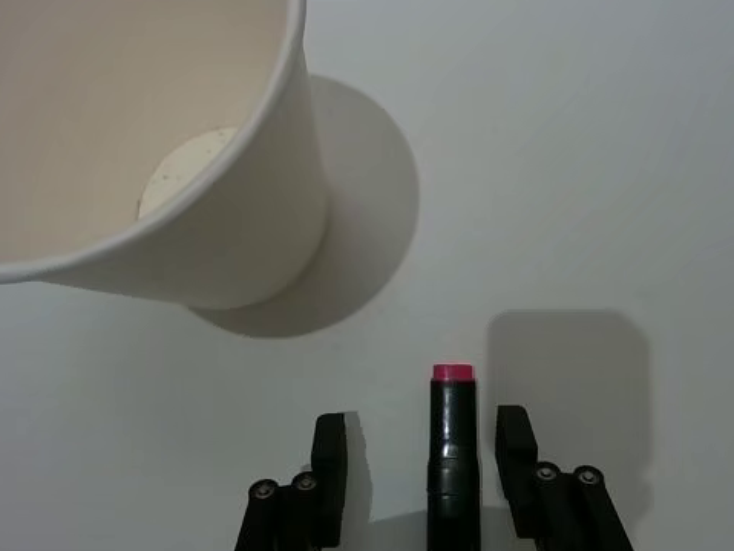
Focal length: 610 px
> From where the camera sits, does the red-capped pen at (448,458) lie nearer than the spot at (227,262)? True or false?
false
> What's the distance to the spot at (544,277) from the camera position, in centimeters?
19.9 cm
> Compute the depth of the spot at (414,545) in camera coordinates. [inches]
7.3 in
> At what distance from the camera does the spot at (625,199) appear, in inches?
8.0 in
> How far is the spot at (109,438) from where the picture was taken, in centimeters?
20.0 cm
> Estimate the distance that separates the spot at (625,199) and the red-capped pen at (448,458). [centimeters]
10.6 cm
